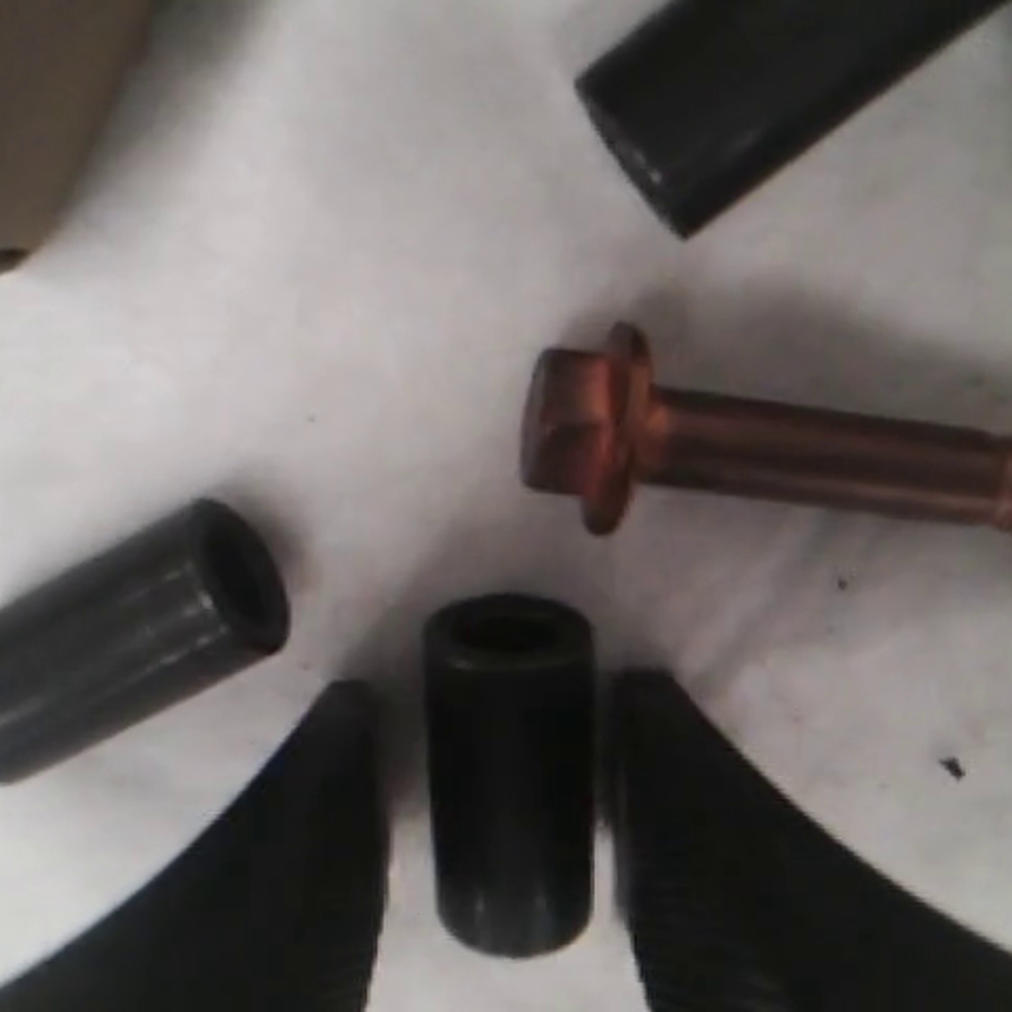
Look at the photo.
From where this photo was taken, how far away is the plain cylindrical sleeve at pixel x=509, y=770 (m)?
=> The depth is 0.105 m.
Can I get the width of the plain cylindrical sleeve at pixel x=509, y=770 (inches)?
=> I'd estimate 0.7 in.
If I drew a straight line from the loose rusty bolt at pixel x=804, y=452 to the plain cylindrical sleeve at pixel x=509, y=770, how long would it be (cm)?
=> The distance is about 4.3 cm.
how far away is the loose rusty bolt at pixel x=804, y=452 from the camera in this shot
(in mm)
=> Approximately 101 mm.
